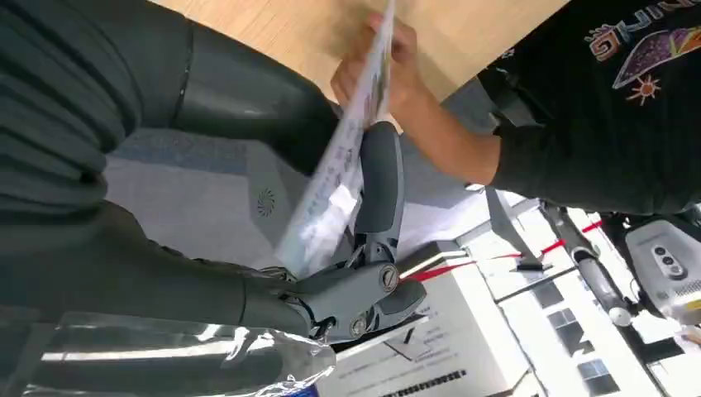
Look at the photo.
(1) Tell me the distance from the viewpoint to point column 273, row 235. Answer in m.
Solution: It's 1.162 metres away.
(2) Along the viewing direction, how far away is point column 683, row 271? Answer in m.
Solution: I'd estimate 1.353 metres.
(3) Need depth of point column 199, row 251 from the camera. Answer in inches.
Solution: 100.4 inches.
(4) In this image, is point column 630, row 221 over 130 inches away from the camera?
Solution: No.
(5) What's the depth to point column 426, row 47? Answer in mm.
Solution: Looks like 539 millimetres.
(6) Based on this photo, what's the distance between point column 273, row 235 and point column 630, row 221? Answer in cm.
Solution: Roughly 150.8 centimetres.
